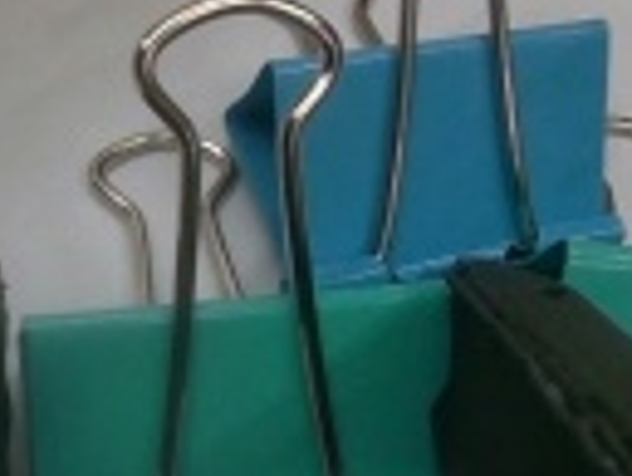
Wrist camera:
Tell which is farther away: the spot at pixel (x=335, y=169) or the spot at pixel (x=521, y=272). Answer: spot at pixel (x=335, y=169)
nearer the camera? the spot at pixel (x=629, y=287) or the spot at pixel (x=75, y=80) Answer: spot at pixel (x=629, y=287)
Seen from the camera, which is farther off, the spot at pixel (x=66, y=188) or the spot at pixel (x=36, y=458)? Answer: spot at pixel (x=66, y=188)
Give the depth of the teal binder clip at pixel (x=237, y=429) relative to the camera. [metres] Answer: 0.091
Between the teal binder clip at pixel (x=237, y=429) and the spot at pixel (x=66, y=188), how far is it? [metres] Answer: 0.049
